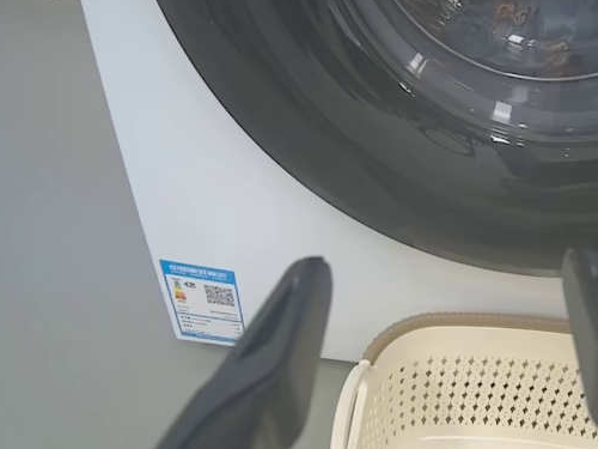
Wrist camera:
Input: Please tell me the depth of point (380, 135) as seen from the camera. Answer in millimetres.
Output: It's about 369 mm away.
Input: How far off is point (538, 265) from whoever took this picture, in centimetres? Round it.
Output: It's roughly 39 cm from the lens.
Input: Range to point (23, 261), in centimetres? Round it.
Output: Looks like 74 cm.
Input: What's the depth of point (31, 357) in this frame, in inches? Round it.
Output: That's 26 in.
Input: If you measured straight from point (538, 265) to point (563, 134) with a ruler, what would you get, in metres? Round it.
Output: The distance is about 0.10 m.
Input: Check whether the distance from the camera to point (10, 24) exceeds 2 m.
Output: No
